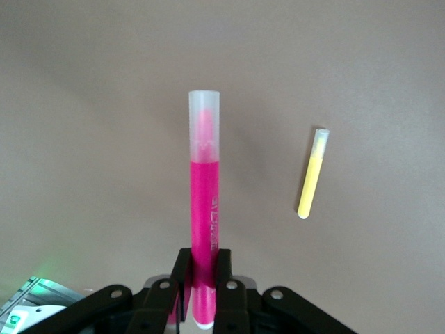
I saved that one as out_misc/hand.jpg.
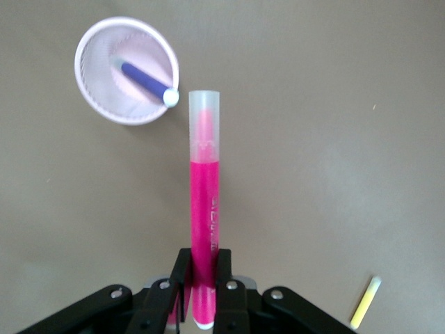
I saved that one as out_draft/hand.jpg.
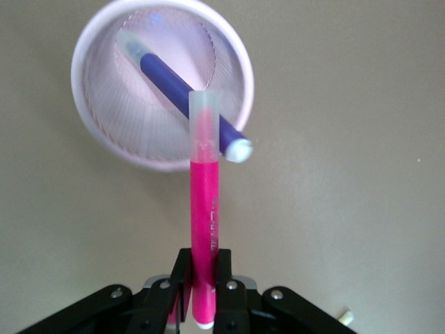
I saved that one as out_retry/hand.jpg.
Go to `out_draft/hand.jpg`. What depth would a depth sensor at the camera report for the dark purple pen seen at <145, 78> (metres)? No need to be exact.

Approx. 0.27 m.

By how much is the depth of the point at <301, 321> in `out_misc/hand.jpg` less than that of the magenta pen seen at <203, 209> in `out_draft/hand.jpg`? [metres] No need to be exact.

0.04 m.

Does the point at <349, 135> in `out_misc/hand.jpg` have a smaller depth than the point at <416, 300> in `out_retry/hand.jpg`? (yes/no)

Yes.

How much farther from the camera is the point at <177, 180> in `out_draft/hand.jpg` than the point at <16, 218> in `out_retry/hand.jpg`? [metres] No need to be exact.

0.13 m.

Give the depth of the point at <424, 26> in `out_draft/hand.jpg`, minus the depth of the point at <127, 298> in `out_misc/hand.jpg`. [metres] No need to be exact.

0.24 m.

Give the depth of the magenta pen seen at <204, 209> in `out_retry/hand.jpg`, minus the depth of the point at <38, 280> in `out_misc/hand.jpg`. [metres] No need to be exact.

-0.32 m.

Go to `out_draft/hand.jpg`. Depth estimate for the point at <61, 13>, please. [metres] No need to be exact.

Approx. 0.30 m.

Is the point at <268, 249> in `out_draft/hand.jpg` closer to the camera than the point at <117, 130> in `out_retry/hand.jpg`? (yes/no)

No.

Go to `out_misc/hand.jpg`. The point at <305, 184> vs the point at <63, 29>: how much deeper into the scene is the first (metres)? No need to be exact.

Approx. 0.09 m.

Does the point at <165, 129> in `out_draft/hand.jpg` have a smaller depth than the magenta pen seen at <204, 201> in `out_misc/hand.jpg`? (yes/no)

No.

